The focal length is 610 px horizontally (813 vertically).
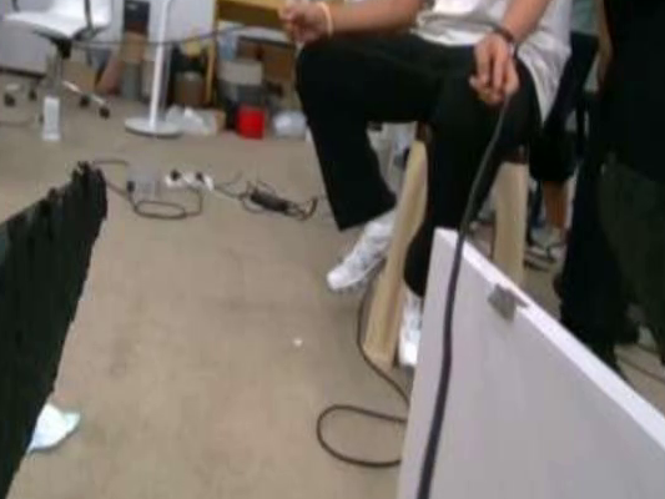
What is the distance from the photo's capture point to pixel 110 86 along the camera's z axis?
465.2 cm

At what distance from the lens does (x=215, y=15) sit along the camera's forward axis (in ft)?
14.365

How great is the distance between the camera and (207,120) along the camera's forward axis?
390.6cm

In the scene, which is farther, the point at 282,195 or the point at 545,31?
the point at 282,195

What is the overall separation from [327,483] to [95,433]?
42.3cm

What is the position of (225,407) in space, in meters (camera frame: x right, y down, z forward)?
(-0.218, 0.238, 1.250)

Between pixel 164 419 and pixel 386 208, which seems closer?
pixel 164 419

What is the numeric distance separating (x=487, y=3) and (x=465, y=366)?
0.908 m

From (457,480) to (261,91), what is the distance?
3.963m

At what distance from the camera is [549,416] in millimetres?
565

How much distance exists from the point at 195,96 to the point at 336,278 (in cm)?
285.0

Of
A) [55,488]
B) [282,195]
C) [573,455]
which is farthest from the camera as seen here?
[282,195]

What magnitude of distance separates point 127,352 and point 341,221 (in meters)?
0.601

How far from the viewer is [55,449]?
3.402 feet

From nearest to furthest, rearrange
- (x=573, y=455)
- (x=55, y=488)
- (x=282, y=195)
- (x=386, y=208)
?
(x=573, y=455) < (x=55, y=488) < (x=386, y=208) < (x=282, y=195)

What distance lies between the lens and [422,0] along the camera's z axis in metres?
1.642

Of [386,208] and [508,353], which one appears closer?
[508,353]

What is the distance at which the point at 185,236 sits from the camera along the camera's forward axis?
2119mm

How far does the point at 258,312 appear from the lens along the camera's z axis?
5.546 feet

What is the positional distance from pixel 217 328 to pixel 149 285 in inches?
11.01

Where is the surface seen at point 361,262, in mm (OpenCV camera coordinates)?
(78, 22, 1645)

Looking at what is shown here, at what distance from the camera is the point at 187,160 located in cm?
316.5

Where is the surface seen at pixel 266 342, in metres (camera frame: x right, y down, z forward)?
(-0.164, 0.171, 1.534)
